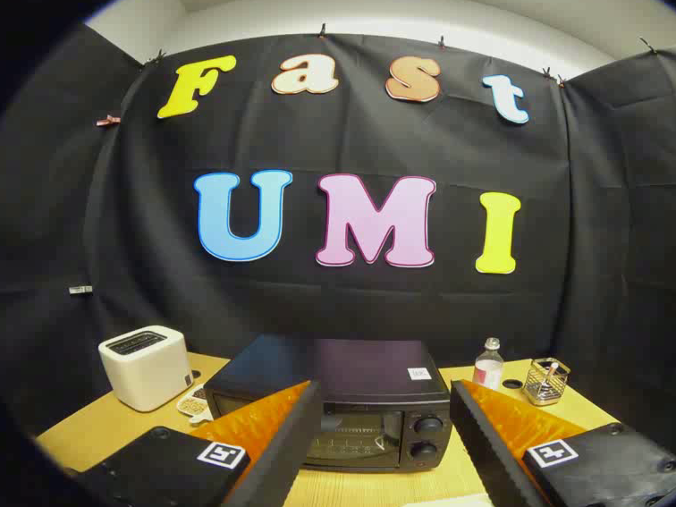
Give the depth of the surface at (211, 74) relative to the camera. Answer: The distance between the camera and the surface at (211, 74) comes out to 853 millimeters.
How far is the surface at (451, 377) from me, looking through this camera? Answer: From where the picture was taken, the surface at (451, 377) is about 671 millimeters away.
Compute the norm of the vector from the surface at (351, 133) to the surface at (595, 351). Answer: The distance of the surface at (351, 133) from the surface at (595, 351) is about 1249 millimeters.
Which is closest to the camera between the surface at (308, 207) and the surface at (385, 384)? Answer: When the surface at (308, 207) and the surface at (385, 384) are compared by distance to the camera, the closer is the surface at (385, 384).
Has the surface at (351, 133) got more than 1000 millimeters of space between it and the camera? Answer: No.
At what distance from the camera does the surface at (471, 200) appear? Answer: In this image, the depth of the surface at (471, 200) is roughly 864 millimeters.
